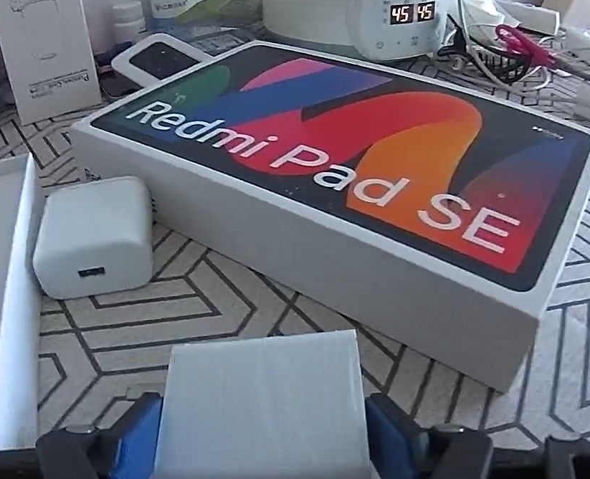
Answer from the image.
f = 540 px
Is the surface at (197, 276) in front of the surface at (4, 444), as seen from the camera?
Nope.
Say how far the surface at (488, 65) is from the surface at (511, 125).
7.8 inches.
Does the surface at (511, 125) appear deeper in the image than the surface at (488, 65)?
Nope.
